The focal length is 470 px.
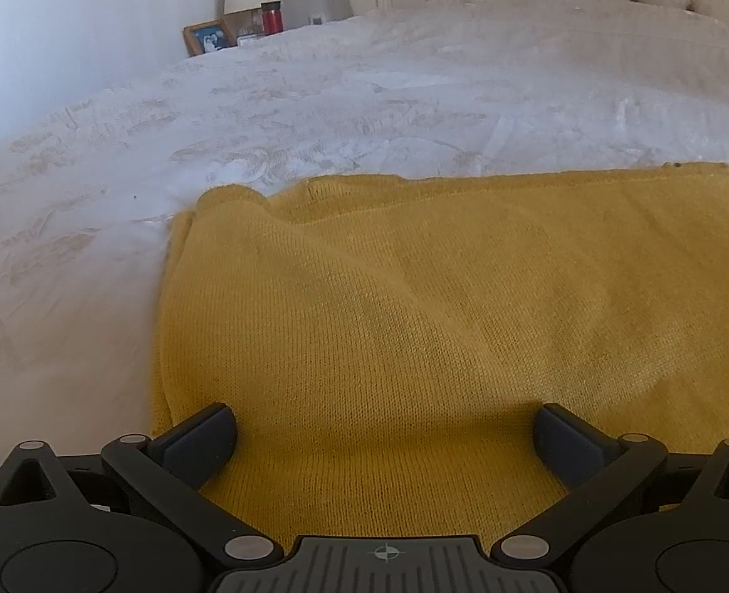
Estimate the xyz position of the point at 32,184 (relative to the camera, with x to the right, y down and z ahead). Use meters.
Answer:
(-0.286, -0.097, 0.314)

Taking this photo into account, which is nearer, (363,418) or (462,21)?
(363,418)

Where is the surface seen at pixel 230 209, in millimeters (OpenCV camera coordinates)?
(-65, -42, 214)

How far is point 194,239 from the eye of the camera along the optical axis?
20.3 centimetres

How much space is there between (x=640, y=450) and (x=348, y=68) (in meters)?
0.558

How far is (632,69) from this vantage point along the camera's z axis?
1.784ft

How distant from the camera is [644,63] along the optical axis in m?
0.573

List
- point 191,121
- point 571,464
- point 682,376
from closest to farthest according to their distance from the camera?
point 571,464 < point 682,376 < point 191,121

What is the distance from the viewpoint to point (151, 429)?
0.413 ft

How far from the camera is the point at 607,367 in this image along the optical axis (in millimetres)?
131

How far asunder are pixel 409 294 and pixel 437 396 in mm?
45

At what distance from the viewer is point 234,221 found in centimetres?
20.5

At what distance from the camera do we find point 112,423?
0.412 feet

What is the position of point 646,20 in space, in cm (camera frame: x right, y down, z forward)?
(55.9, -56.1, 67.7)

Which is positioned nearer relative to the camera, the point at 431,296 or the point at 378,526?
the point at 378,526

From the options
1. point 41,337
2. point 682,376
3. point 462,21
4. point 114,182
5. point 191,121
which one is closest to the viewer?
point 682,376

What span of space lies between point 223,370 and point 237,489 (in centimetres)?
4.0

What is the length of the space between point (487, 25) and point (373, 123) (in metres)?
0.616

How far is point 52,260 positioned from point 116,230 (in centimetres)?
4.2

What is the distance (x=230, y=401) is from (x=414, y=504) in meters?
0.063

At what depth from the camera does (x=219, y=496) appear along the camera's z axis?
11.5 centimetres

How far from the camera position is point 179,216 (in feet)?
0.757
